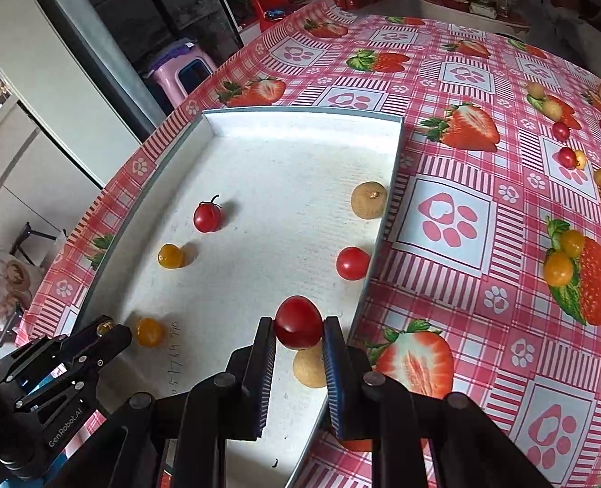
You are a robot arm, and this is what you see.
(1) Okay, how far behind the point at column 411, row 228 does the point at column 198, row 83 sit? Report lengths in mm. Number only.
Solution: 1031
